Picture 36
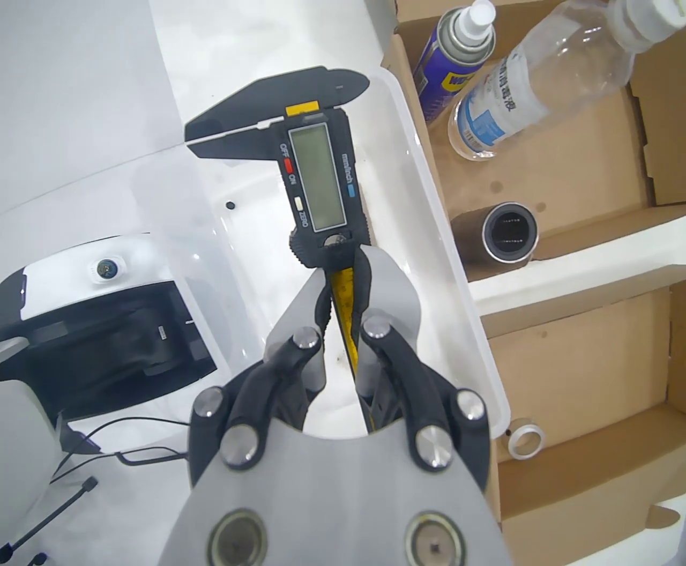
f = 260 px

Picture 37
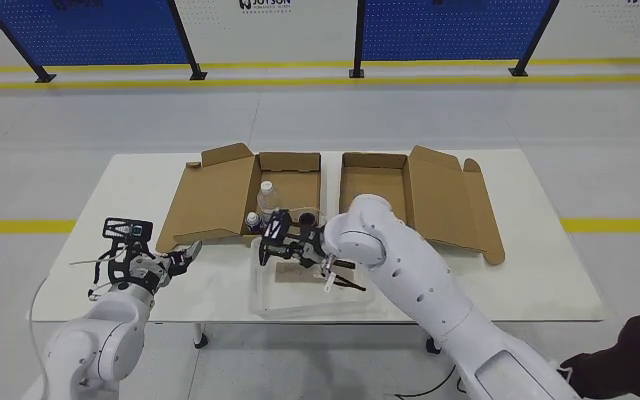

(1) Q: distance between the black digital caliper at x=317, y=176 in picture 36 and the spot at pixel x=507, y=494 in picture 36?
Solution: Roughly 39.0 centimetres
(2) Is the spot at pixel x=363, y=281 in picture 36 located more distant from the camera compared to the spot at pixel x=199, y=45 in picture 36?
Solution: No
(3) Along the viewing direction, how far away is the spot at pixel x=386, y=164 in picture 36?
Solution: Roughly 26.7 centimetres
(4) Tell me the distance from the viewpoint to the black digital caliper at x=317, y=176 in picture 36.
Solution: Roughly 10.4 centimetres
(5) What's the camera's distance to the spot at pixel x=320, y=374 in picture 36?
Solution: Roughly 9.1 centimetres
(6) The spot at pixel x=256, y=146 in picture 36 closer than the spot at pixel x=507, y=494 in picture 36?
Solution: Yes
